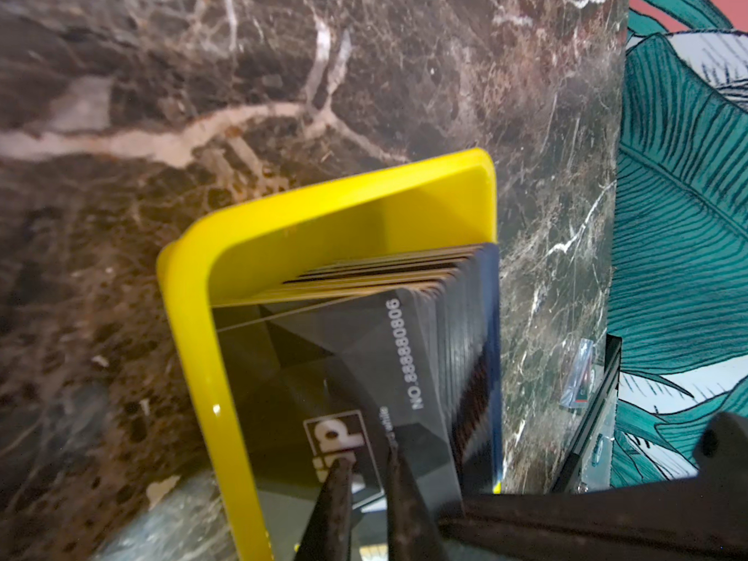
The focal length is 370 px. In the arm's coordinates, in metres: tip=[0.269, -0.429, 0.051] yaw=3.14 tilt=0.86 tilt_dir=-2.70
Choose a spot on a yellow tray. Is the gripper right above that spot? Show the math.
Yellow tray: pixel (271, 228)
Where the gripper would land: (362, 478)
Error right in the image ≈ -0.029 m
Error up in the image ≈ 0.060 m
Image right, in the arm's axes = (cos(yaw), sin(yaw)) = (cos(3.14), sin(3.14)) = (-1.000, 0.002)
Image up, in the arm's axes = (-sin(yaw), cos(yaw)) = (-0.002, -1.000)
Move = error right · image right + error up · image up = -0.029 · (-1.000, 0.002) + 0.060 · (-0.002, -1.000) = (0.029, -0.060) m
New position = tip + move = (0.269, -0.429) + (0.029, -0.060) = (0.298, -0.489) m
Length of the move = √(0.029² + (-0.060)²) = 0.067 m
Lined up (within 0.02 m)? 0.067 ≥ 0.02, so no
